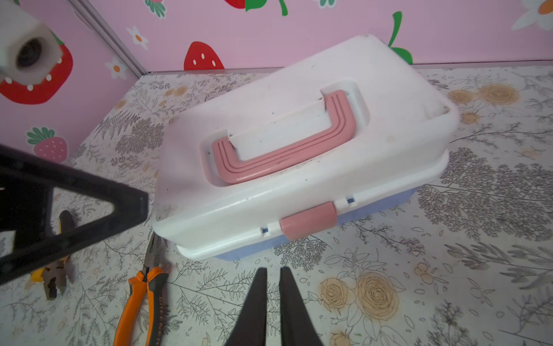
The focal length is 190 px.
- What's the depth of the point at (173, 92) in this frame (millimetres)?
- 524 millimetres
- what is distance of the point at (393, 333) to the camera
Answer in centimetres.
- 17.9 centimetres
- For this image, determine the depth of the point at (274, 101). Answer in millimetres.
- 188 millimetres
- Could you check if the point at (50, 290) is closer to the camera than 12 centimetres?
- no
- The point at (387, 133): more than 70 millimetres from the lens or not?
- yes
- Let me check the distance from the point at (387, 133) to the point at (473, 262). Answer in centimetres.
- 16.5 centimetres
